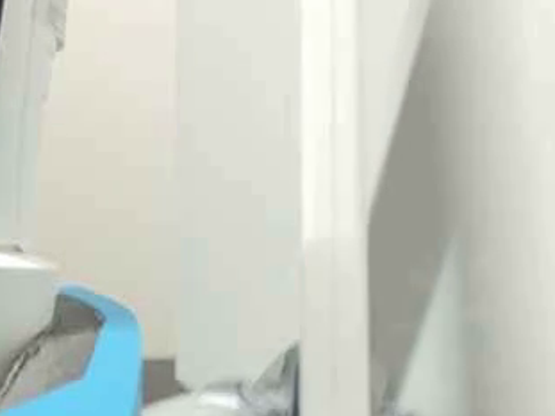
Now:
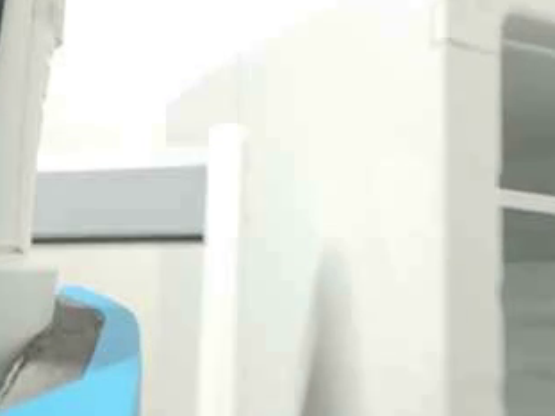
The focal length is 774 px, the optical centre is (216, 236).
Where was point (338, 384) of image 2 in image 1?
[470, 60]
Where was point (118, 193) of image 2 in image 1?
out of view
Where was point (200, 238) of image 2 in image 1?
out of view
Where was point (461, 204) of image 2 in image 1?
out of view
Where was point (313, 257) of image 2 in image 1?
out of view
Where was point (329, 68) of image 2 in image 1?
out of view
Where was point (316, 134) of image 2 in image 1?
out of view
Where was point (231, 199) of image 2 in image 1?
out of view
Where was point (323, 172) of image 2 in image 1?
out of view
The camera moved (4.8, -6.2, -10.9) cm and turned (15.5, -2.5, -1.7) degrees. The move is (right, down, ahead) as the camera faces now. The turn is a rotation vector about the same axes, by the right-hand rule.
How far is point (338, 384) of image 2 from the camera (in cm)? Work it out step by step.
Match in image 1: (470, 60)
Lens distortion: small
Corrected for the turn = (470, 60) rotated by (-15.5, 2.5, 1.7) degrees = (504, 279)
Disparity in x = 504 - 338 = 166 px
Pixels from centre = 504 - 216 = 288 px
Depth = (focal length · move right - pixels from centre · move ahead) / disparity = (774 · 4.8 - 288 · (-10.9)) / 166 = (3715.2 - (-3139.2)) / 166 = 6854.4 / 166 = 41.3 cm
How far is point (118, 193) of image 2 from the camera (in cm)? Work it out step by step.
Match in image 1: out of view, so can't triangulate
Depth ≈ 41.2 cm
